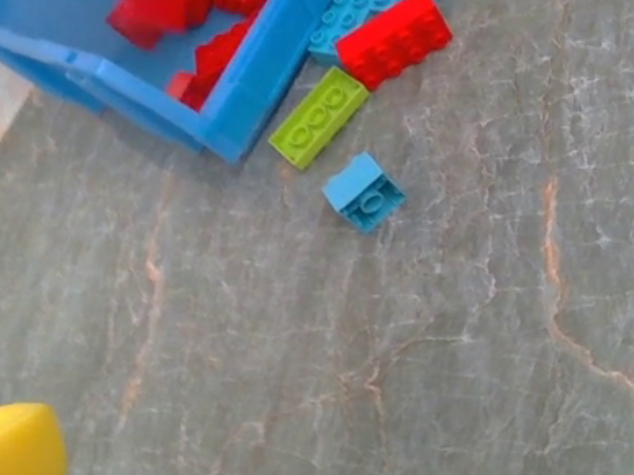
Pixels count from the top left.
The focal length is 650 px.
Does the small light blue plastic brick at (364,194) fit in 7 centimeters of space side to side? Format: JSON Answer: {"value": true}
So how long's the yellow-green plastic brick at (326,108)? (in centimetres) Format: JSON Answer: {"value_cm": 6.4}
So which is further, the yellow-green plastic brick at (326,108) or the small light blue plastic brick at (364,194)? Format: JSON Answer: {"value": "yellow-green plastic brick"}
